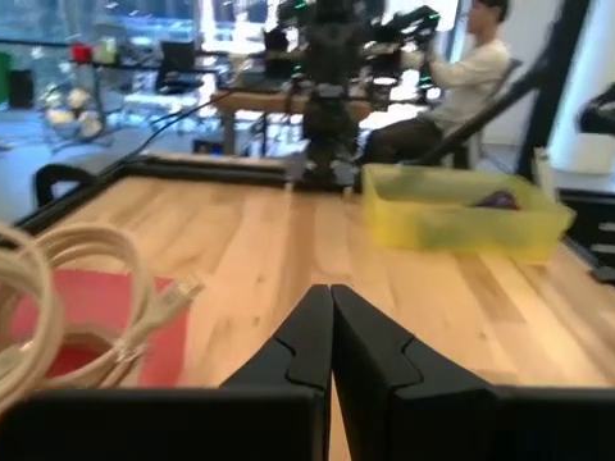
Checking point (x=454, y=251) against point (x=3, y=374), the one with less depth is point (x=3, y=374).
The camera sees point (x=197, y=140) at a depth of 2.71 metres.
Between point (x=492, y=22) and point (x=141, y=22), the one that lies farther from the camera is point (x=141, y=22).
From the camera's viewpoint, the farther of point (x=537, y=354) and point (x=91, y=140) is point (x=91, y=140).
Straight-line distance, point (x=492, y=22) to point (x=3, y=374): 2.46 metres.
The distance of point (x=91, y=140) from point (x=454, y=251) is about 4.50 metres.
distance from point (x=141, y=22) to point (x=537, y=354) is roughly 5.16 metres
